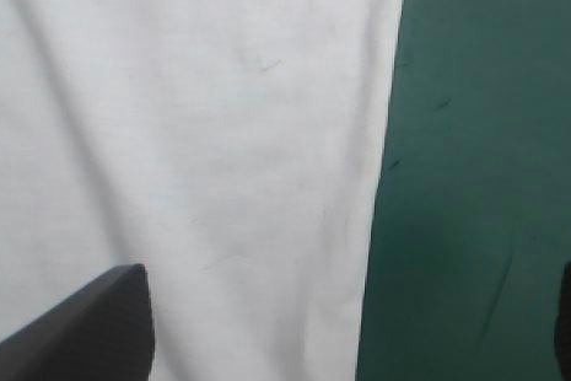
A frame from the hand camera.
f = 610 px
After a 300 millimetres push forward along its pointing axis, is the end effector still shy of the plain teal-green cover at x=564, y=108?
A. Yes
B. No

B

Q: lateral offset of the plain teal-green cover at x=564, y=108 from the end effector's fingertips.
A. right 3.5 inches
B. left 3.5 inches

A

